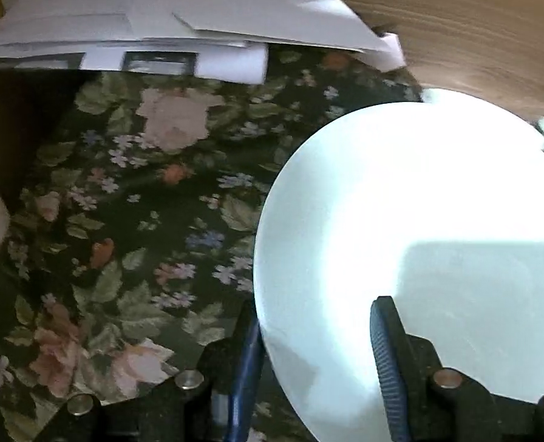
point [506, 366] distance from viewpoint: 11.6 cm
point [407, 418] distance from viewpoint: 6.5 cm
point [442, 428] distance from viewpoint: 6.1 cm
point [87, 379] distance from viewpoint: 17.9 cm
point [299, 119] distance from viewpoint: 29.0 cm
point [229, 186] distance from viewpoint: 29.1 cm
